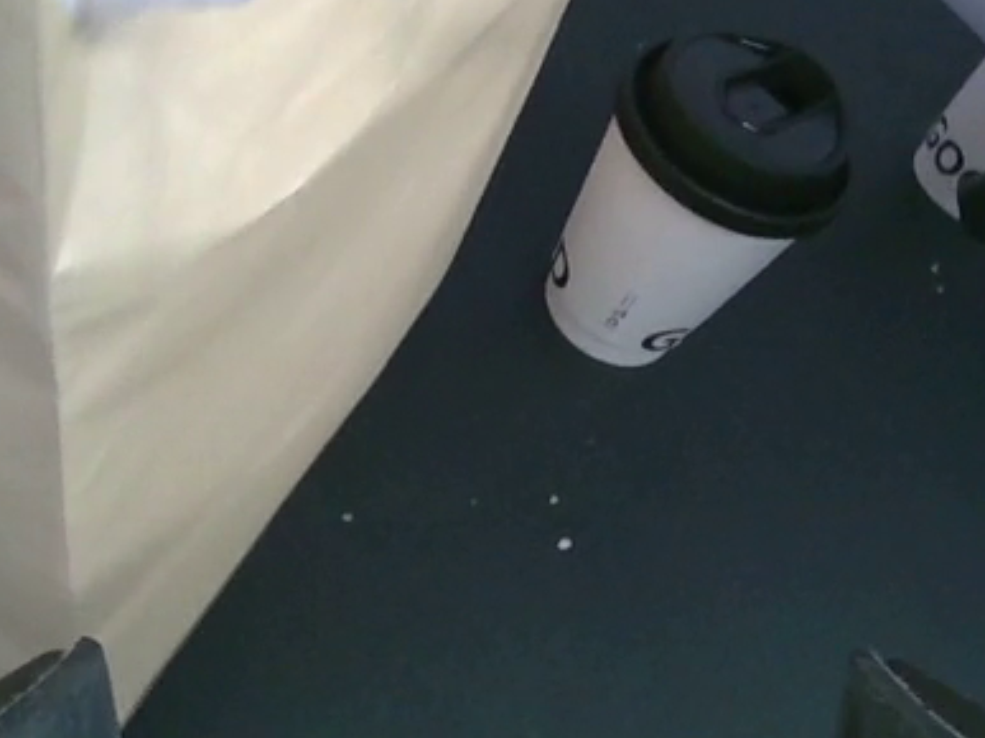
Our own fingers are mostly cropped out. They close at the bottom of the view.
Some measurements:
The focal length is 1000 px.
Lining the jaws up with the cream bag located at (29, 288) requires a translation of 4.3 cm to the left and 3.7 cm up.
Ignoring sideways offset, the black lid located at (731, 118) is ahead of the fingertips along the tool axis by 25.8 cm.
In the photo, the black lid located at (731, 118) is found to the right of the gripper.
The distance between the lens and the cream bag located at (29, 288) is 9.5 cm.
